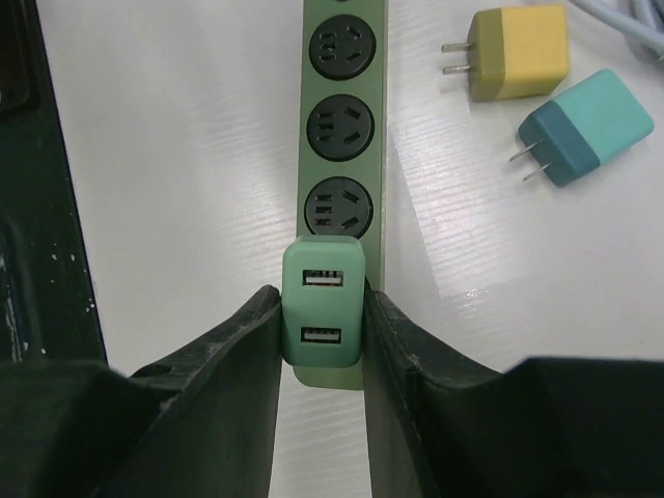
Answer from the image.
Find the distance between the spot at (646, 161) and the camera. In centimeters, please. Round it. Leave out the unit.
22
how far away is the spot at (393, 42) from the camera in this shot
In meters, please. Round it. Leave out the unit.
0.24
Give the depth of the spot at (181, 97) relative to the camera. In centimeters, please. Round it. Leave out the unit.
27
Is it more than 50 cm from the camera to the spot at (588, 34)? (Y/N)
N
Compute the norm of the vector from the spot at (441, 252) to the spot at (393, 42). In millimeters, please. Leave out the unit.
130
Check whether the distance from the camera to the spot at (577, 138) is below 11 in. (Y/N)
Y
